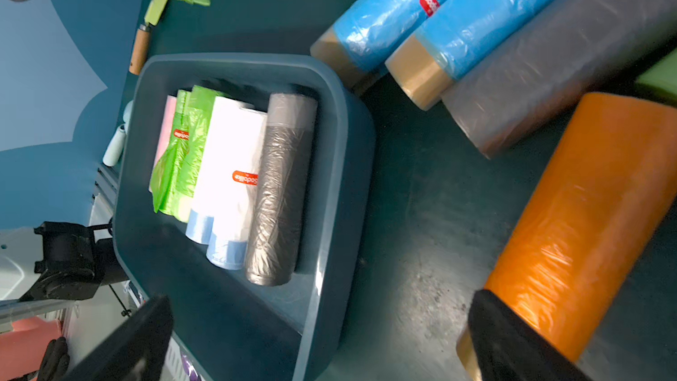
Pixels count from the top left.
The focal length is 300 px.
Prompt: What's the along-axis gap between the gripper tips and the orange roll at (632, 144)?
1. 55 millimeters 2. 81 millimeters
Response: 1.

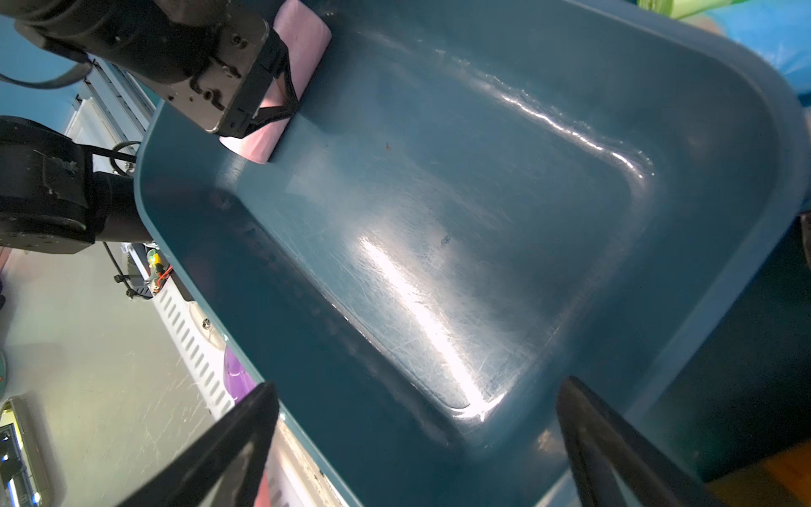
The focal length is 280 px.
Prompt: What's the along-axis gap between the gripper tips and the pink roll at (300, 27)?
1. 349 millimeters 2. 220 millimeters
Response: 2.

